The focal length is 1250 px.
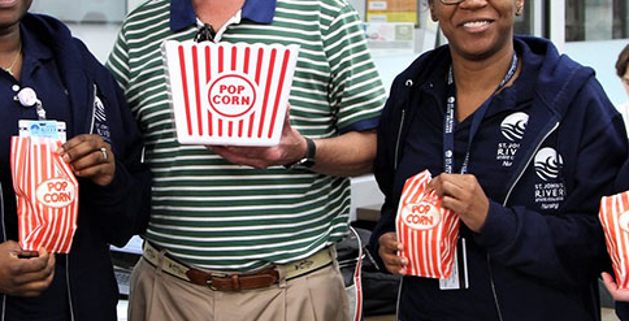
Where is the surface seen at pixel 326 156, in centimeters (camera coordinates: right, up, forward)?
(2, 1, 252)

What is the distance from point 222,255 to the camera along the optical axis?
8.43 feet

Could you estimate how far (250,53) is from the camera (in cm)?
232

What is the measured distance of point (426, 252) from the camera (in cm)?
232

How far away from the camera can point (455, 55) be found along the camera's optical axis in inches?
96.7

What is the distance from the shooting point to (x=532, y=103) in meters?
2.36

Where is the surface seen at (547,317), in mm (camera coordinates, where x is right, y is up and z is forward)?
(435, -293, 2357)

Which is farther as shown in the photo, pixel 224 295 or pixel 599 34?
pixel 599 34

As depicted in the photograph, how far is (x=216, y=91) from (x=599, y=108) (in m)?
0.72

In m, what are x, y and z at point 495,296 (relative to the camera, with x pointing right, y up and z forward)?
(0.34, -0.25, 2.35)

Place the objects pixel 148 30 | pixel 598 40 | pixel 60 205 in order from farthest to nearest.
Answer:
pixel 598 40 > pixel 148 30 > pixel 60 205

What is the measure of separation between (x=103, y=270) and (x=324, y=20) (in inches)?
27.3

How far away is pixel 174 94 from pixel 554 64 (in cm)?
72

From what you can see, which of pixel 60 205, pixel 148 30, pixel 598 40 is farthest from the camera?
pixel 598 40

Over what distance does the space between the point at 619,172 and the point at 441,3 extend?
18.0 inches

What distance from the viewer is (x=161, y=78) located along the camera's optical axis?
263 cm

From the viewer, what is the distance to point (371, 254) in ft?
8.63

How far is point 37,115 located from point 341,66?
2.09 ft

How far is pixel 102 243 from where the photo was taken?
2.57 metres

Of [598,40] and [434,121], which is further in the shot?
[598,40]

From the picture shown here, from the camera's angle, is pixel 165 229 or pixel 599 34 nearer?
pixel 165 229

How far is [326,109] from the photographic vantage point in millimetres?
2623

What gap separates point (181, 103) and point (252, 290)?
47cm
